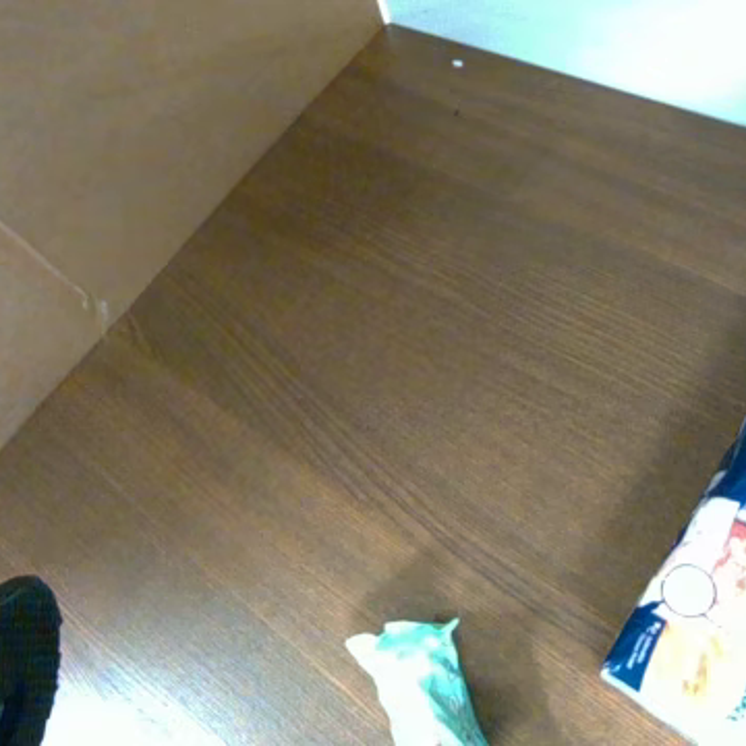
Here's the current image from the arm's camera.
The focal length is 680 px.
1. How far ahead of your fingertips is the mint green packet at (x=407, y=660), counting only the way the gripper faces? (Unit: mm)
~197 mm
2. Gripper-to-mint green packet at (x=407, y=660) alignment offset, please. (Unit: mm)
left: 15 mm, down: 237 mm
